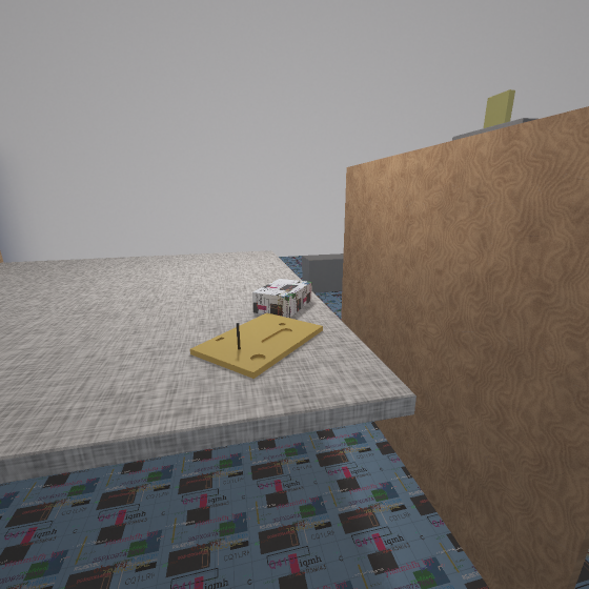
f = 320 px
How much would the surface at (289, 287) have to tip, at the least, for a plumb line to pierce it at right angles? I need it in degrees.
1
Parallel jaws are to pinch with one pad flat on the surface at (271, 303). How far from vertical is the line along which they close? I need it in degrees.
90
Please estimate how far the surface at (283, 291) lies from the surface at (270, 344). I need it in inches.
6.8
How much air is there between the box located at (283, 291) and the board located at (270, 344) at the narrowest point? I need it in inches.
0.4
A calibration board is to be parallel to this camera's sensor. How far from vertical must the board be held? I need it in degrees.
17
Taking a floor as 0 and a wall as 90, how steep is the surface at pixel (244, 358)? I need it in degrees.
0
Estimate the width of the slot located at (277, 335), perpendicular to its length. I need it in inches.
0.9
